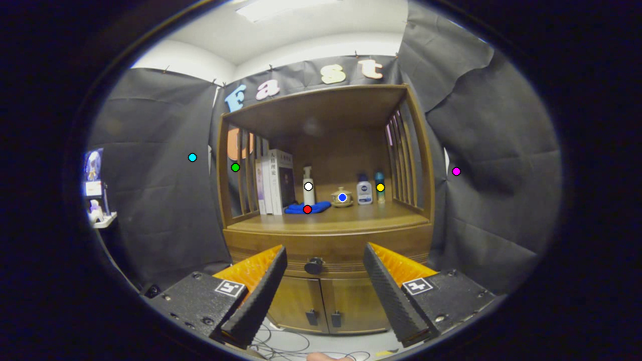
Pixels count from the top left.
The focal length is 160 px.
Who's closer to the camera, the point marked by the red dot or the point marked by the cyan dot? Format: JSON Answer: {"answer": "point marked by the red dot"}
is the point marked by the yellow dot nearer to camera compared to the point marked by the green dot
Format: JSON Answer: {"answer": true}
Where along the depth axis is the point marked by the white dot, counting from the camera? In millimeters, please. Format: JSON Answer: {"answer_mm": 656}
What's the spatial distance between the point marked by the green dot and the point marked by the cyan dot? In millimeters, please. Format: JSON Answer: {"answer_mm": 396}
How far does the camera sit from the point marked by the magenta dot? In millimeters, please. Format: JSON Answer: {"answer_mm": 705}
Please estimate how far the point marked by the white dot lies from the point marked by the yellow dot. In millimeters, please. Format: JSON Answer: {"answer_mm": 294}
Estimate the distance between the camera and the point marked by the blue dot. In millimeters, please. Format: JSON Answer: {"answer_mm": 607}
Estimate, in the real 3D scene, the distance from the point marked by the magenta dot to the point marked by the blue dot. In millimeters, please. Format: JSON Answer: {"answer_mm": 722}
